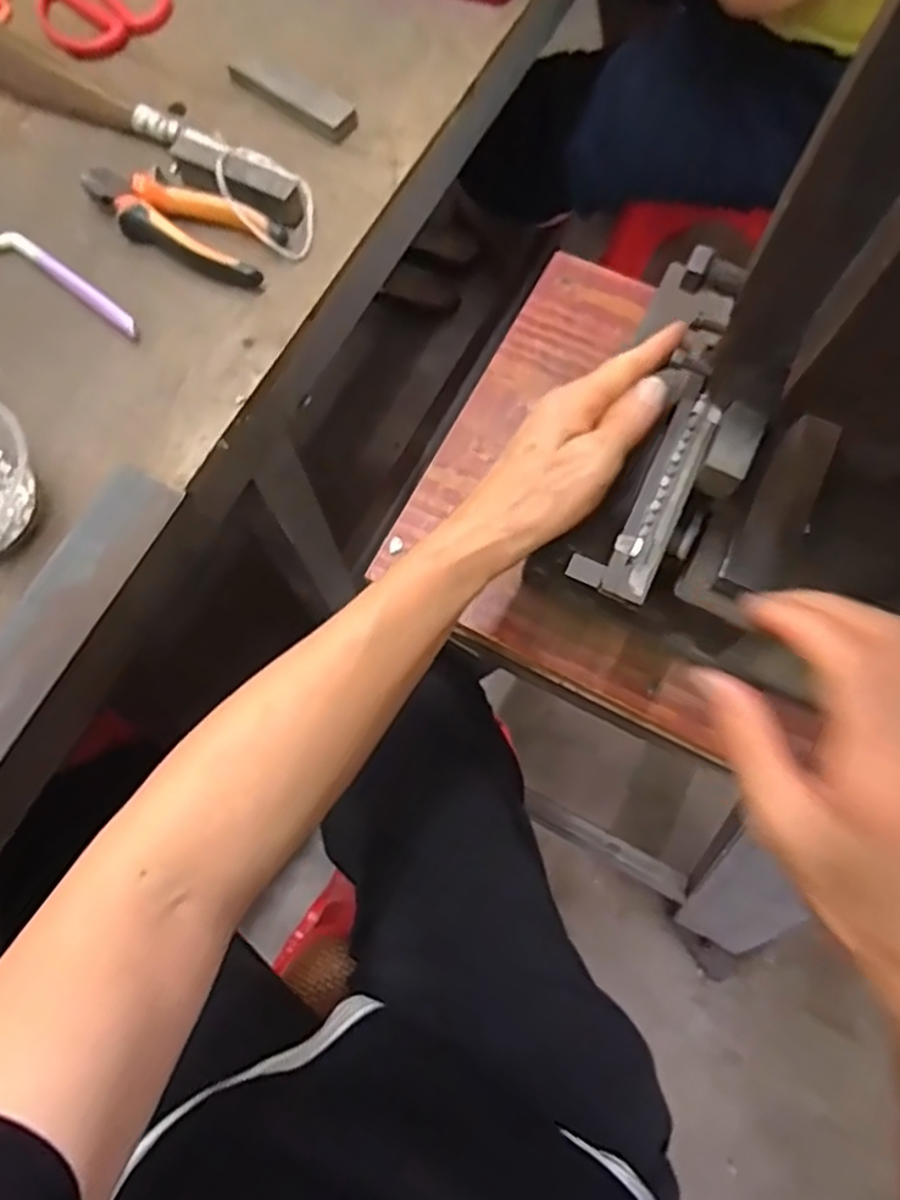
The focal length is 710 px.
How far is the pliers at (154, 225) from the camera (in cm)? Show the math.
Opposite edges: (93, 168), (268, 242)
True size parallel to the image plane ≈ 13.3 cm
Size in pixels = sqrt((268 - 93)^2 + (242 - 168)^2) = 190 px
Distance from the camera = focal length * true size / size in pixels = 710 * 13.3 / 190 = 49.7 cm
